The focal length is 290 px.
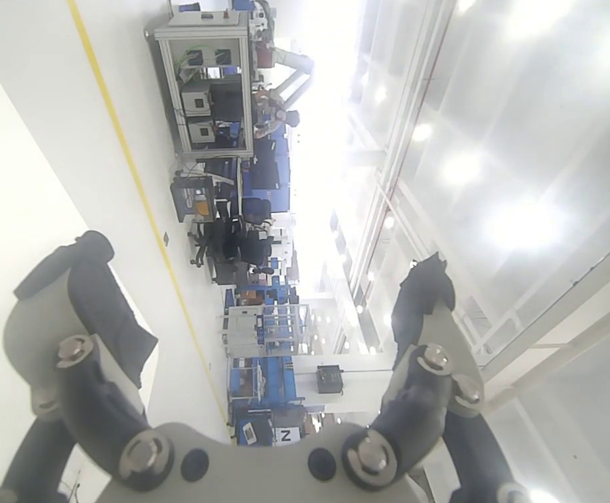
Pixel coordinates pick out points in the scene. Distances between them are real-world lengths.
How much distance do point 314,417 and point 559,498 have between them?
4130 millimetres

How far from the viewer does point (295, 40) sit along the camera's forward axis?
6.97 metres

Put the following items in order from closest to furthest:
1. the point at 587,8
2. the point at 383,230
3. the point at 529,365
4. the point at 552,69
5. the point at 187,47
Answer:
1. the point at 187,47
2. the point at 587,8
3. the point at 552,69
4. the point at 529,365
5. the point at 383,230

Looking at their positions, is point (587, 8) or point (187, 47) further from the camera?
point (587, 8)

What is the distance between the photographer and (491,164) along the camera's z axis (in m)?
5.65

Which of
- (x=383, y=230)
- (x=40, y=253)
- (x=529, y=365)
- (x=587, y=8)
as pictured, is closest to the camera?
(x=40, y=253)

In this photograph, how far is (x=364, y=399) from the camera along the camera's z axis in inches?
278.59

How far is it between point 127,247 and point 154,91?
1.62m

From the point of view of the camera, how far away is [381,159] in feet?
25.98

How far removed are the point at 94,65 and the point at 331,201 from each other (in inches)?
262.22

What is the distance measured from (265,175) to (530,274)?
4661mm

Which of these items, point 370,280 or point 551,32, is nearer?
point 551,32

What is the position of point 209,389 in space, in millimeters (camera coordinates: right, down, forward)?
(-1509, 2138, 4393)

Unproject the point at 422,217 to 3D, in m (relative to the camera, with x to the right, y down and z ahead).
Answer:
(2.599, -0.756, 7.203)

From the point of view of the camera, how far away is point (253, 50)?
309.4 centimetres

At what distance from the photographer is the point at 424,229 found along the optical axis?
284.45 inches

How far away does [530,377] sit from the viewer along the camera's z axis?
18.605 ft

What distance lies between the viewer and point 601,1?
13.558ft

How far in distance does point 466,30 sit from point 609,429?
667.0cm

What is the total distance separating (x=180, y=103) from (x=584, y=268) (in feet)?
18.61

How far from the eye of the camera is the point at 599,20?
4.16 metres

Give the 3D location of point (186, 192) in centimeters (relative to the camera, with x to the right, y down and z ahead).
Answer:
(-128.6, -63.4, 302.6)

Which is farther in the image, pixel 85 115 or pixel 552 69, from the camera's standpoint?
pixel 552 69
